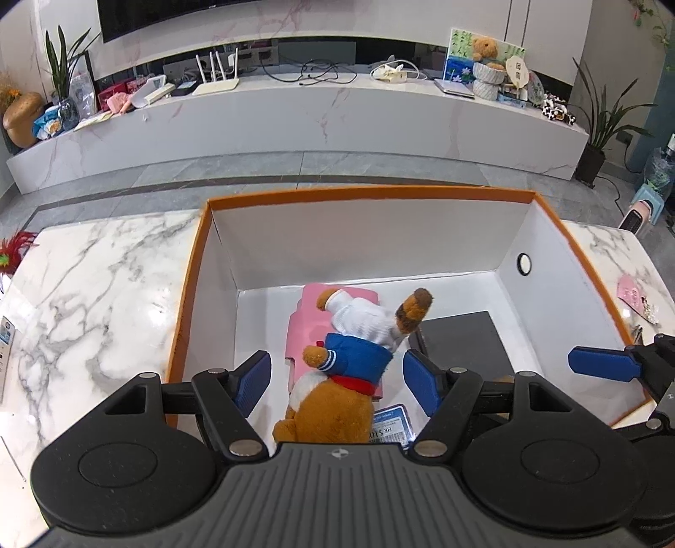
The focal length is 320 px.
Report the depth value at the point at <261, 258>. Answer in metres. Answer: 0.258 m
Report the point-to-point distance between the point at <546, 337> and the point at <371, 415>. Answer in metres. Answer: 0.179 m
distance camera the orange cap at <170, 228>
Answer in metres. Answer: no orange cap visible
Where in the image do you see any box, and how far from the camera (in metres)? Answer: <363, 198>, 0.222 m
